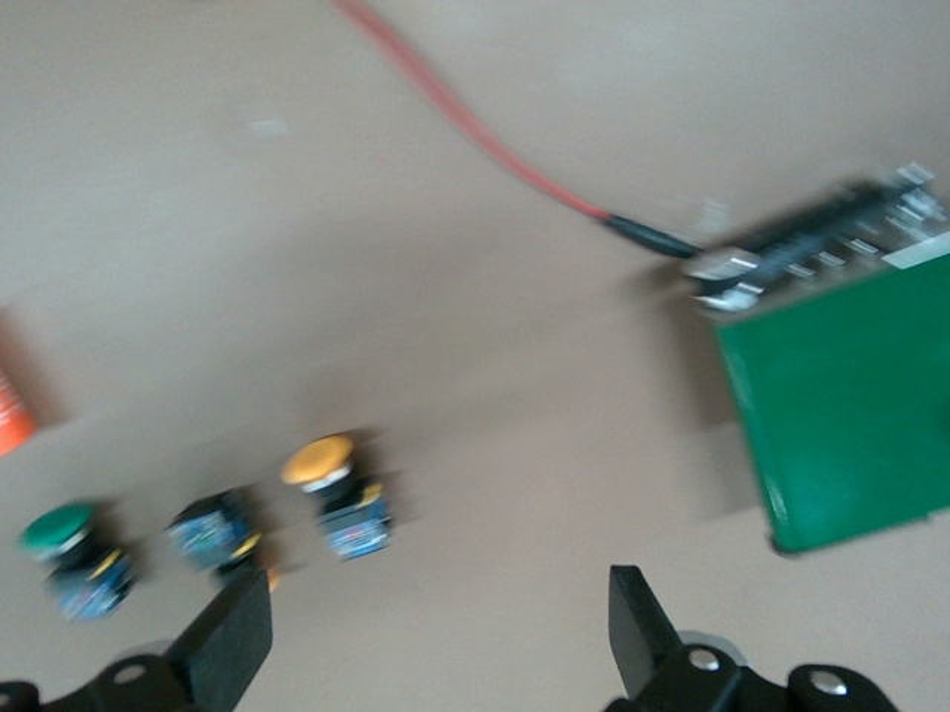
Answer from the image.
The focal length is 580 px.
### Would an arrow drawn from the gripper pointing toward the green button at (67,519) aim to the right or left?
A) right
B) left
B)

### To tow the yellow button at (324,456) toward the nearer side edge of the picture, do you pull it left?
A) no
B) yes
B)

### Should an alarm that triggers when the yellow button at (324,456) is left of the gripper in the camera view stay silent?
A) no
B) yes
A)

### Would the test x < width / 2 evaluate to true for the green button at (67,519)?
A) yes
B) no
A)

